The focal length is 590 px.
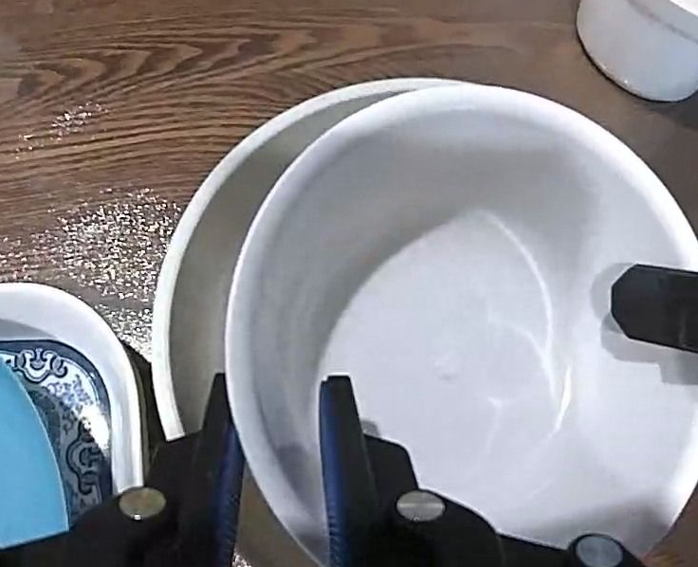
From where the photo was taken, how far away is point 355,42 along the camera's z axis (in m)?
0.240

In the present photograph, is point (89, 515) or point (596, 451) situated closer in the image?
point (89, 515)

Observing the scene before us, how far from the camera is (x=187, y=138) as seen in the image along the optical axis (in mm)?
211

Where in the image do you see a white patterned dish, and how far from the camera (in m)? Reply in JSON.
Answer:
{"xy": [63, 330], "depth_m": 0.157}

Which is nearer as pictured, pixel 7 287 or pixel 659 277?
pixel 659 277

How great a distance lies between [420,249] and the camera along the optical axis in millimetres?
162

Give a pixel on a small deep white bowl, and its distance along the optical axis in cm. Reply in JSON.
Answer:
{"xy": [659, 7], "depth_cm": 19.2}

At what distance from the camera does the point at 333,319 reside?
0.497 feet

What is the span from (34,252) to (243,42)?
0.126 meters

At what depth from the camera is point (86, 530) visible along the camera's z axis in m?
0.071

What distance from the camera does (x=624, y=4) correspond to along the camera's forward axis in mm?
206

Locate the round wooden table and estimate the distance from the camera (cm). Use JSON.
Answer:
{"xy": [99, 54], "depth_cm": 22.7}

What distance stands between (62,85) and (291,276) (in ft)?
0.531

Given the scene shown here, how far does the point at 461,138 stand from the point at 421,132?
11 mm

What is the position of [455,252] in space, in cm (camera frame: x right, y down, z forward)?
(3.0, -0.9, 16.3)

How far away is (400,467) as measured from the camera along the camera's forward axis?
0.312ft

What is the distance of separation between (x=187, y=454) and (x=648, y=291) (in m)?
0.105

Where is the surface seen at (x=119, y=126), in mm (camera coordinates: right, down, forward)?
(-90, -62, 211)

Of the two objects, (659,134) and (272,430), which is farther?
(659,134)

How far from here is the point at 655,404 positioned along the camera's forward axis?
13.1cm

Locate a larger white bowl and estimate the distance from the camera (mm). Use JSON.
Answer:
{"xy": [194, 234], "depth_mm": 130}
